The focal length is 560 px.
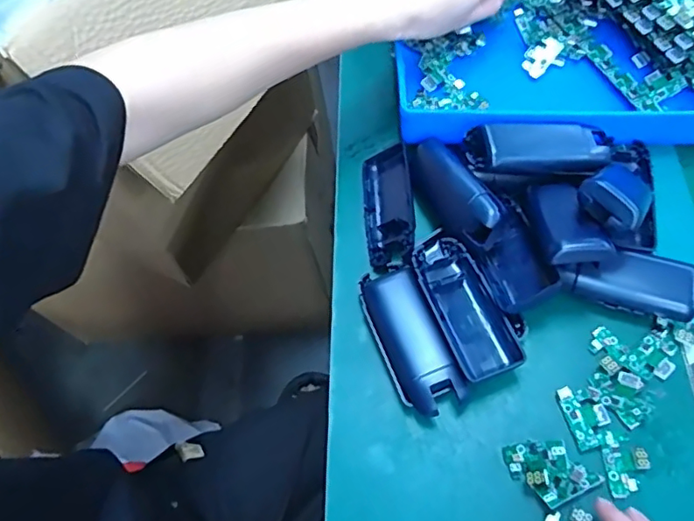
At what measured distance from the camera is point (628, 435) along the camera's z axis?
365 mm

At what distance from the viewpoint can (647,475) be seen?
1.168 feet

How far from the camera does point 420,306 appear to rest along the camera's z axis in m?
0.396

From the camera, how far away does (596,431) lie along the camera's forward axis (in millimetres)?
366

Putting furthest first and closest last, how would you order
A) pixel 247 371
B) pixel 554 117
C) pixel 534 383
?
pixel 247 371 > pixel 554 117 > pixel 534 383

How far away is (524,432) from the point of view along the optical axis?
14.80 inches

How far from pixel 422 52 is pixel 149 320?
927mm

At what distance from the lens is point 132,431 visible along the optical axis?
1.113m

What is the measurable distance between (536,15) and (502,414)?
0.377 metres

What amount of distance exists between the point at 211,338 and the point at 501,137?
0.943 m

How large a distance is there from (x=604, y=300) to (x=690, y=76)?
24.6cm

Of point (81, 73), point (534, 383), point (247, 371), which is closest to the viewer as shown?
point (81, 73)

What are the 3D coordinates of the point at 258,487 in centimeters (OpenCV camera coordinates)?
(-8.8, 22.5, 57.1)

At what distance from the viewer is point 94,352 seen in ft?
4.069

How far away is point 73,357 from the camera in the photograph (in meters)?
1.243

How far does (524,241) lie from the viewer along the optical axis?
427 mm

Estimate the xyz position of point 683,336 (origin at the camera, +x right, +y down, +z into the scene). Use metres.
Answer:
(0.234, 0.053, 0.384)

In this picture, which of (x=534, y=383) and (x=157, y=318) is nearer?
(x=534, y=383)

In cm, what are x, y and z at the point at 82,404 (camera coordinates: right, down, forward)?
(-55.8, 30.5, 122.2)

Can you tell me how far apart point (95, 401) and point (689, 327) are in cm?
116.0

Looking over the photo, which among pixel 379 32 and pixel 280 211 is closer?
pixel 379 32

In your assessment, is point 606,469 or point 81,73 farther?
point 606,469

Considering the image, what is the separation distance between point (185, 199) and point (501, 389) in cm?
43.2
